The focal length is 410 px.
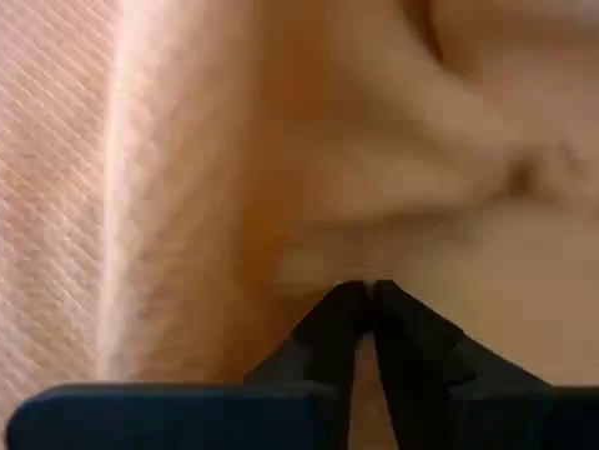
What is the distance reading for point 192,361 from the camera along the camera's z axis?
91 mm

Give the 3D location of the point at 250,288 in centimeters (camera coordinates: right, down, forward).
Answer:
(-1.1, 1.5, 9.6)

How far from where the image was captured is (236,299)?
0.094 m

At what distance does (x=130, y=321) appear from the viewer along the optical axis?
0.091 meters

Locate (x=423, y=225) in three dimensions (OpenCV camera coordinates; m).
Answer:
(0.032, 0.000, 0.101)

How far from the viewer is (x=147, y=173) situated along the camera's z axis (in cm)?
8.7

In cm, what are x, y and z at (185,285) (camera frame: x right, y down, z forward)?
(-2.5, 1.3, 9.0)

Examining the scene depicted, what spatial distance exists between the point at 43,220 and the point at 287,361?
0.074 m

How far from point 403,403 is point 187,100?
75 mm

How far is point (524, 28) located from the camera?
10.1 centimetres

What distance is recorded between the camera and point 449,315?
0.330ft

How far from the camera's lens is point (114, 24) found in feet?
0.355

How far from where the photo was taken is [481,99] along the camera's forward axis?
10.2 centimetres

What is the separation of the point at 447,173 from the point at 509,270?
0.100 feet

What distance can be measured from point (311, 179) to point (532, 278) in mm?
63

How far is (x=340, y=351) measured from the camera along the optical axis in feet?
0.223

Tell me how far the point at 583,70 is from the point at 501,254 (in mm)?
53

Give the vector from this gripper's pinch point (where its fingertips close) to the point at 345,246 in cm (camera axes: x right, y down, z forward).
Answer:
(-0.6, -1.5, -0.8)

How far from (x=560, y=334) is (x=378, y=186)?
0.062m

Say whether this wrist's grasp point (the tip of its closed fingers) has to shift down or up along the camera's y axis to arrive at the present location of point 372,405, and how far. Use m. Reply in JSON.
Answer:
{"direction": "down", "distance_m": 0.026}

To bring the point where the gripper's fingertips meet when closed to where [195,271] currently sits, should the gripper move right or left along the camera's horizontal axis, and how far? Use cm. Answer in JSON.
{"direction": "left", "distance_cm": 4.0}

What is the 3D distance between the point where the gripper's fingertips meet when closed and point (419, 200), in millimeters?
30
